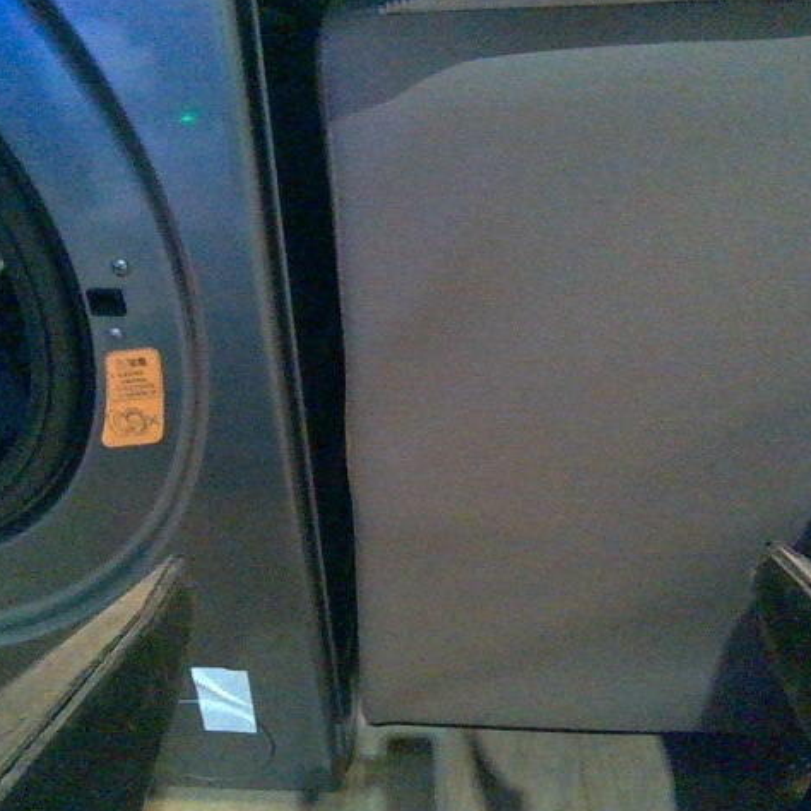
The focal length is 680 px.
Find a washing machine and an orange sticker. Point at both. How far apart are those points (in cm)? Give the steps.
Washing machine: pixel (79, 404), depth ≈ 36.4 cm
Orange sticker: pixel (132, 413), depth ≈ 35.4 cm
Difference across the image ≈ 3.3 cm
Depth difference = 36.4 − 35.4 = 1.0 cm
Total distance = √(difference across the image² + depth difference²) = √(3.3² + 1.0²) = 3.4 cm
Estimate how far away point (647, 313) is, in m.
0.314
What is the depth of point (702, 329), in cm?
31.6
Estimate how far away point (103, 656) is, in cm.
7.7
